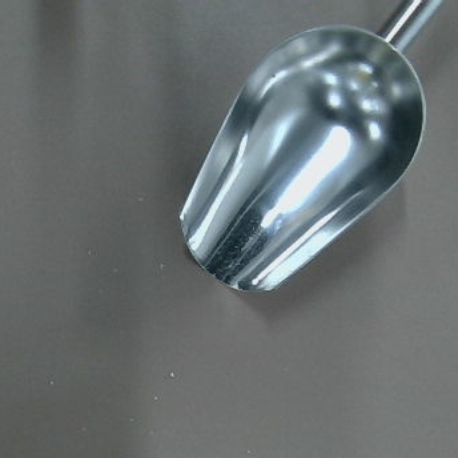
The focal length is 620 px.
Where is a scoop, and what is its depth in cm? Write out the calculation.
Position in the image: (322, 127)
Endpoints: (194, 256), (417, 33)
Apparent size = √((417 − 194)² + (256 − 33)²) = 315 px
Actual size ≈ 16.5 cm
Distance = focal length × actual size / apparent size = 620 × 16.5 / 315 = 32.5 cm
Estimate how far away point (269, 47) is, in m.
0.37
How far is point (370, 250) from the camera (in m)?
0.35
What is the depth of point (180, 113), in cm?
36.7
